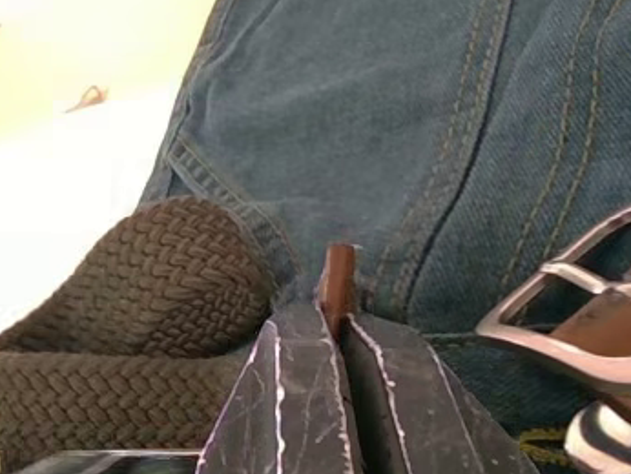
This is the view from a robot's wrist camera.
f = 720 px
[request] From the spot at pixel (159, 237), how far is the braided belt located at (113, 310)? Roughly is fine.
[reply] 2 centimeters
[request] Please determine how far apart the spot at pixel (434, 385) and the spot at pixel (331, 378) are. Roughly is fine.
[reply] 1 centimeter
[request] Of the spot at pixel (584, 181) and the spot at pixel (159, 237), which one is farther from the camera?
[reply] the spot at pixel (159, 237)
